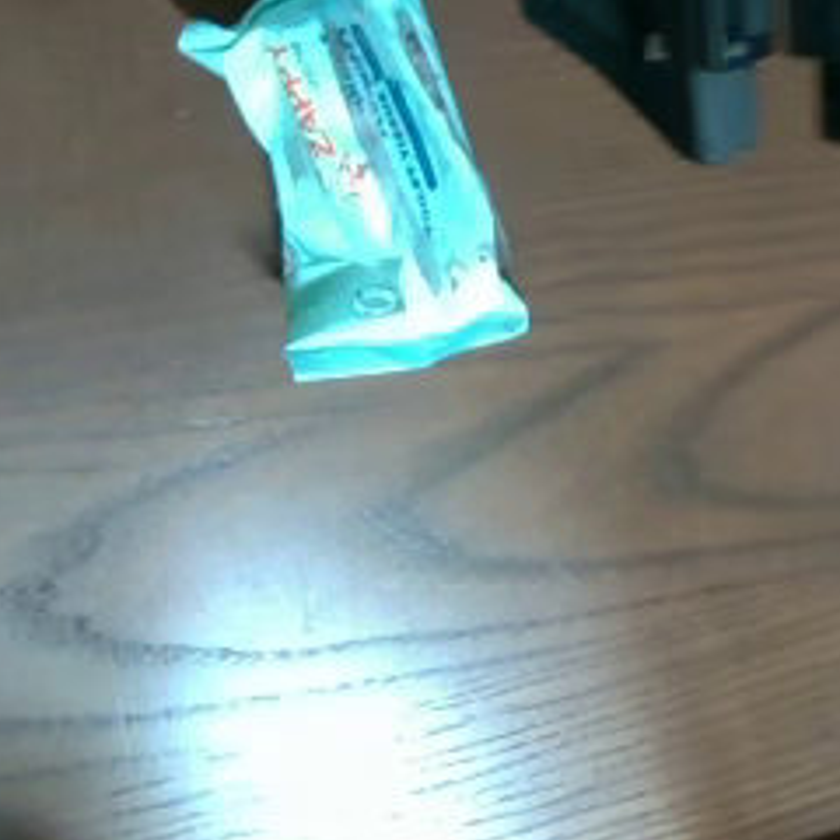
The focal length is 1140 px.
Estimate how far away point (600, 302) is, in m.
0.372
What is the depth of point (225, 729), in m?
0.356
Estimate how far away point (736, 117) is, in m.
0.248
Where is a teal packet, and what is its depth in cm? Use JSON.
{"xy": [327, 61], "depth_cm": 30.0}
